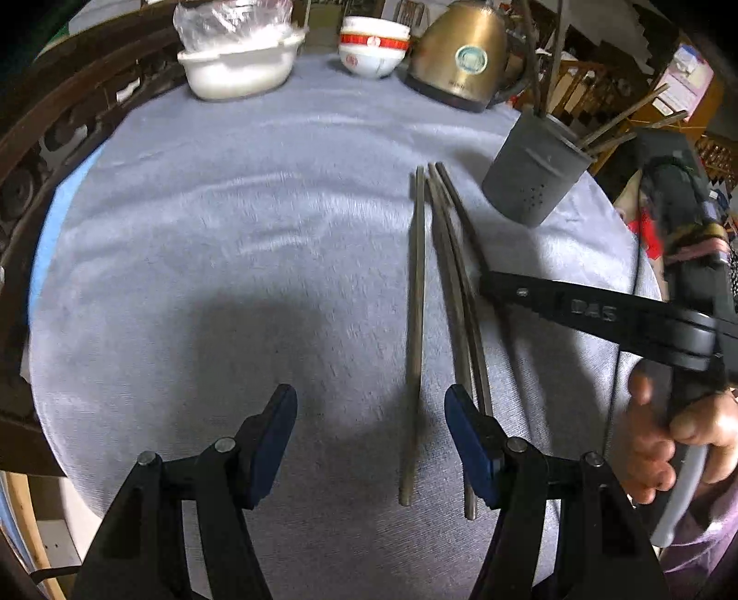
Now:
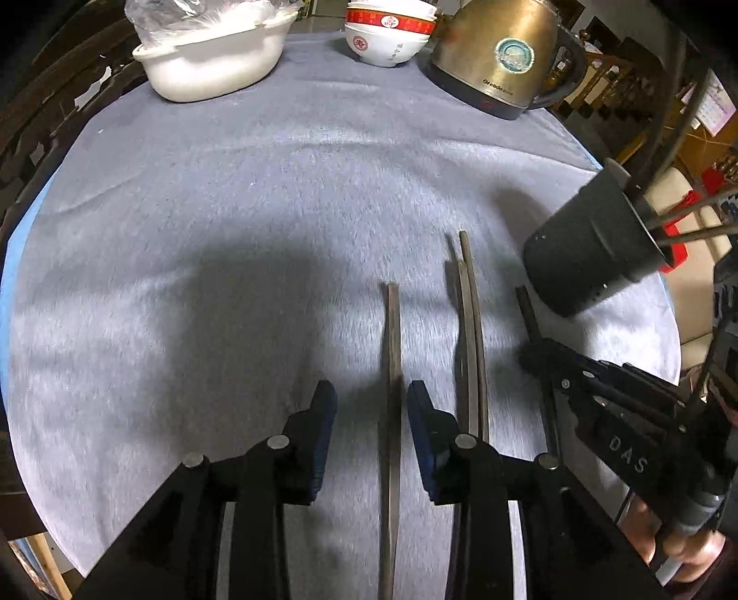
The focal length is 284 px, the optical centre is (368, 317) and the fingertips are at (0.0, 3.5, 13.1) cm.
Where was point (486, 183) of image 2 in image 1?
[451, 148]
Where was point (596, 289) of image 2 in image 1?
[538, 190]
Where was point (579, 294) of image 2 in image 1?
[526, 198]
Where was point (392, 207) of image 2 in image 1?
[378, 158]
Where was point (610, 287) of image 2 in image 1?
[549, 186]
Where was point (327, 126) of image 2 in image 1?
[328, 115]
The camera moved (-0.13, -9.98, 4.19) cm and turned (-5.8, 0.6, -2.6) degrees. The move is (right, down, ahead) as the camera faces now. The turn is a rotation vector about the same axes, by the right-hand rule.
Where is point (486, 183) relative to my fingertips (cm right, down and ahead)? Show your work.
Match in image 1: (451, 148)
Lens distortion: too large to triangulate
Estimated depth ~ 21.4 cm
Right of the camera ~ 10.4 cm
Down from the camera ~ -11.7 cm
Offset = (right, down, depth) - fingertips = (10.4, -11.7, 21.4) - (0.0, 3.5, 13.1) = (10.4, -15.2, 8.3) cm
Would closing now pinch that exact spot? no
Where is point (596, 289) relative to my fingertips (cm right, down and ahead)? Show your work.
Match in image 1: (538, 190)
Lens distortion: too large to triangulate
Estimated depth ~ 14.2 cm
Right of the camera ~ 15.1 cm
Down from the camera ~ -1.8 cm
Offset = (right, down, depth) - fingertips = (15.1, -1.8, 14.2) - (0.0, 3.5, 13.1) = (15.1, -5.3, 1.1) cm
Would closing now pinch that exact spot? no
